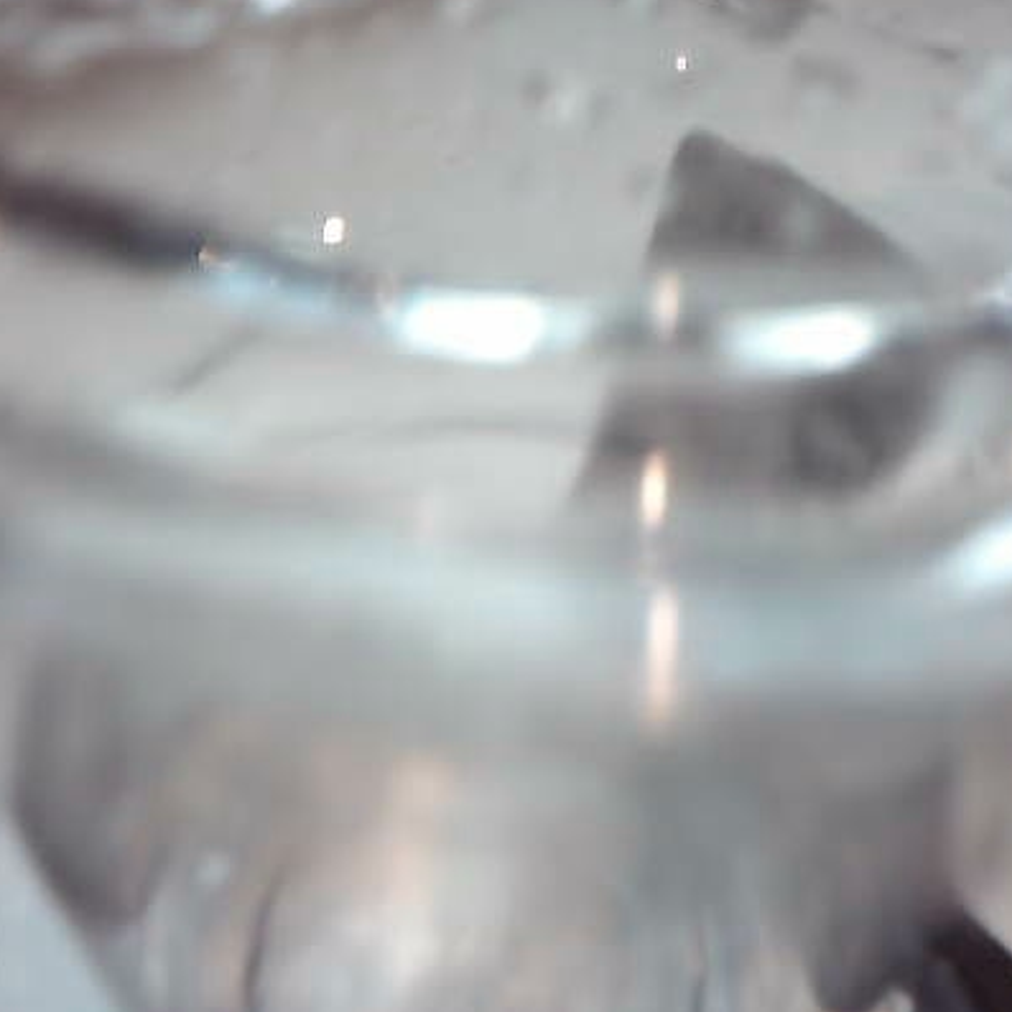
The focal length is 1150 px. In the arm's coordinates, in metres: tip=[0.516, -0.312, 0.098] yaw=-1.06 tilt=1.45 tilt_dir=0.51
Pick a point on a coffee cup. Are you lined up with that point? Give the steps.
Coffee cup: at (516, 462)
Spot straight below the gripper: below the picture
Offset right in the picture: about 0.005 m
Offset up in the picture: about 0.122 m
Picture right, in the arm's axes = (cos(yaw), sin(yaw)) = (cos(-1.06), sin(-1.06)) = (0.489, -0.872)
Picture up, in the arm's axes = (-sin(yaw), cos(yaw)) = (0.872, 0.489)
Move = offset right * picture right + offset up * picture up = 0.005 * (0.489, -0.872) + 0.122 * (0.872, 0.489) = (0.109, 0.055) m
Target = tip + move = (0.516, -0.312) + (0.109, 0.055) = (0.625, -0.257) m
Distance to move = sqrt(0.109^2 + 0.055^2) = 0.122 m
Lined up (within 0.02 m)? 0.122 >= 0.02, so no
